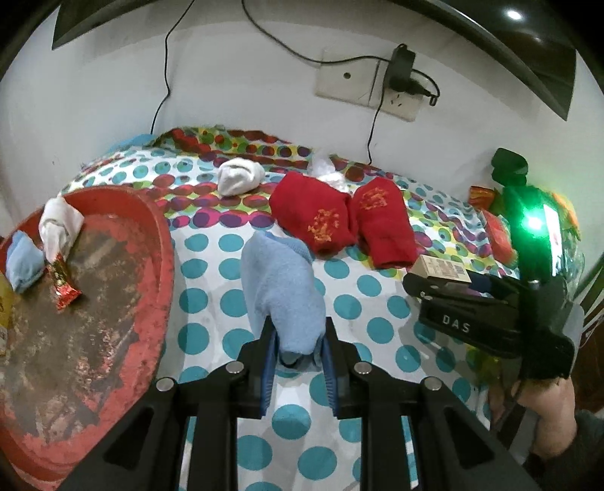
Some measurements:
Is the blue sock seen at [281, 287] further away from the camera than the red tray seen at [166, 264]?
No

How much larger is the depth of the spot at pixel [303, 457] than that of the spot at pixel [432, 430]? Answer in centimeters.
6.2

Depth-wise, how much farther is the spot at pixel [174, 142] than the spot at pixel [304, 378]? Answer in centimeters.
19.2

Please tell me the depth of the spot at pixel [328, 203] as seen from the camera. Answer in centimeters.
20.4

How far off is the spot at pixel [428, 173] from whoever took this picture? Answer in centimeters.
37.0

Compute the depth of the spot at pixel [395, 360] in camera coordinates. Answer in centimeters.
15.7

